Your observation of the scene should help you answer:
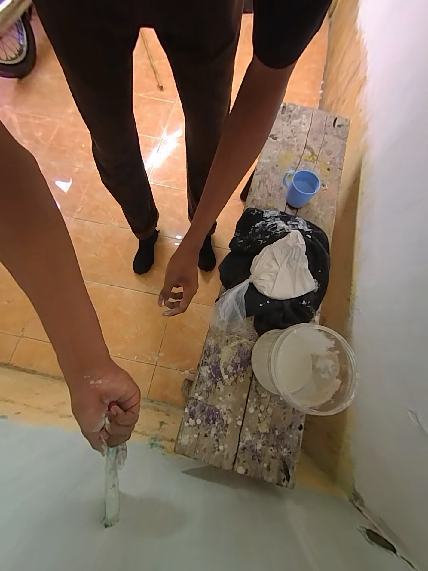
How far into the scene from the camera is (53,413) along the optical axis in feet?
2.00

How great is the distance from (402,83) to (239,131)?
0.73 meters

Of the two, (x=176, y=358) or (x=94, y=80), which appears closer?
(x=94, y=80)

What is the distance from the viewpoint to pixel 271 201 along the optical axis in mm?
628

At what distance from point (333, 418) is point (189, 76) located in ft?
3.06

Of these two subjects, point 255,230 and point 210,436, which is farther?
point 255,230

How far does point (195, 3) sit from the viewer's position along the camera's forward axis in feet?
1.34

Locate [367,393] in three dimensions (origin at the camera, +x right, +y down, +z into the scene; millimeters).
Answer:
(369, 259, 521)

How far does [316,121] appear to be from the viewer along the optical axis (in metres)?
0.72

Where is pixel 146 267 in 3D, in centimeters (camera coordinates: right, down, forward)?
(-31.9, -8.3, 102.9)

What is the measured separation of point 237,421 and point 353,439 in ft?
1.01

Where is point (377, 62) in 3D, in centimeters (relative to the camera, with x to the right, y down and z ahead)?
(62.4, -85.0, 82.9)

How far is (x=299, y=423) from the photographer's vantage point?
0.47 m

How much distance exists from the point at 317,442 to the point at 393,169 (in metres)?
0.80

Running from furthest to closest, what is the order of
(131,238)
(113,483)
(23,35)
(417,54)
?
(23,35), (131,238), (417,54), (113,483)

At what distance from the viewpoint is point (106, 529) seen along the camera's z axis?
29.4cm

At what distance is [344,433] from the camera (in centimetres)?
55.7

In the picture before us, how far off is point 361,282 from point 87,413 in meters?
0.69

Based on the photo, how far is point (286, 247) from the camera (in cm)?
53.1

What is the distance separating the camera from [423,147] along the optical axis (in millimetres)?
516

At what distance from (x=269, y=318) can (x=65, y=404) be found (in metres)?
0.70

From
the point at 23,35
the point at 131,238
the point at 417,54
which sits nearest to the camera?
the point at 417,54
